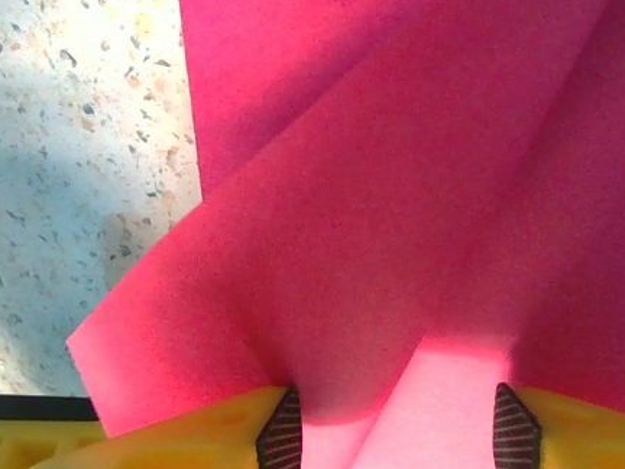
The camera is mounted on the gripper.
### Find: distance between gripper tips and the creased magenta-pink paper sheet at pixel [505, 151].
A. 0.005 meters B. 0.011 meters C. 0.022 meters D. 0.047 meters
D

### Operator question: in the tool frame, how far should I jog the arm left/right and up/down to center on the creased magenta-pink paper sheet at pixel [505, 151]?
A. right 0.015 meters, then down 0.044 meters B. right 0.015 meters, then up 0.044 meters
B

